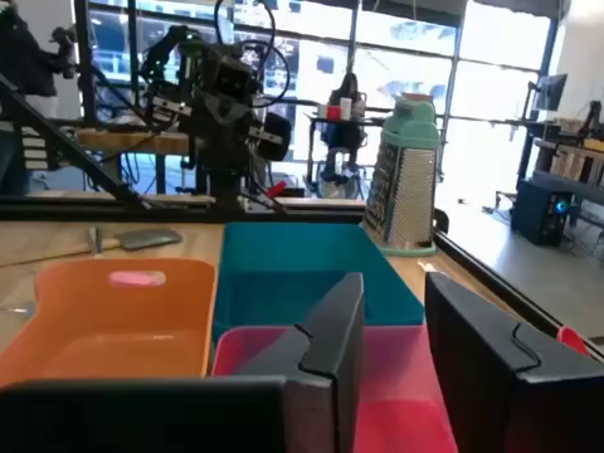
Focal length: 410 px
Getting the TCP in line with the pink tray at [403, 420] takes 0.02 metres to the right and 0.21 metres down.
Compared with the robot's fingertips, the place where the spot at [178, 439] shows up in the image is lower.
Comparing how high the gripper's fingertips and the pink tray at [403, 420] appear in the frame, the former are higher.
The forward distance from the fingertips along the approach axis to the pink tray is 0.16 metres.
